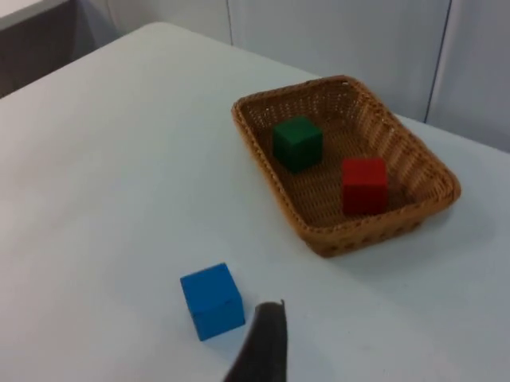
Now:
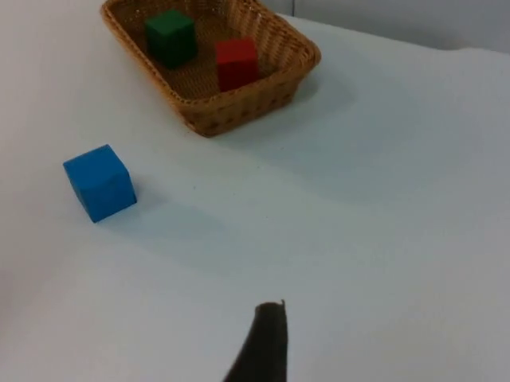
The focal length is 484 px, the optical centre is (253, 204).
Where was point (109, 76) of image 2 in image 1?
[232, 173]
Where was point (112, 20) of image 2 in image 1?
[242, 122]
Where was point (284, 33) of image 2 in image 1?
[419, 156]
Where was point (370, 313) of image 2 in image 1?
out of view
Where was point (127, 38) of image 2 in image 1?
[256, 145]
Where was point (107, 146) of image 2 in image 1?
[223, 265]
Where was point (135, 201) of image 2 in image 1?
[243, 323]
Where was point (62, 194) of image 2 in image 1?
[173, 302]
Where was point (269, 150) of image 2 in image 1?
[389, 284]
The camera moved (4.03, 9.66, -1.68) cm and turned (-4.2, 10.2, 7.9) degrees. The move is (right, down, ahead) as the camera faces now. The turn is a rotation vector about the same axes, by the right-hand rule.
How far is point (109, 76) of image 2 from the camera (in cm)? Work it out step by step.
Same point in image 1: (232, 173)
Lens distortion: small
With the camera's turn undone = (232, 173) rotated by (4.2, -10.2, -7.9) degrees = (137, 145)
Parallax in y = 145 - 76 = 69 px
Pixels from centre = 145 - 204 = -59 px
Depth = (focal length * move down - pixels from centre * move ahead) / parallax = (484 * 9.66 - (-59) * (-1.68)) / 69 = (4675.44 - 99.12) / 69 = 4576.32 / 69 = 66.3 cm
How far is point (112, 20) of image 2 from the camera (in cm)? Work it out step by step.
Same point in image 1: (242, 122)
Lens distortion: small
With the camera's turn undone = (242, 122) rotated by (4.2, -10.2, -7.9) degrees = (140, 91)
Parallax in y = 91 - 20 = 71 px
Pixels from centre = 91 - 204 = -113 px
Depth = (focal length * move down - pixels from centre * move ahead) / parallax = (484 * 9.66 - (-113) * (-1.68)) / 71 = (4675.44 - 189.84) / 71 = 4485.6 / 71 = 63.2 cm
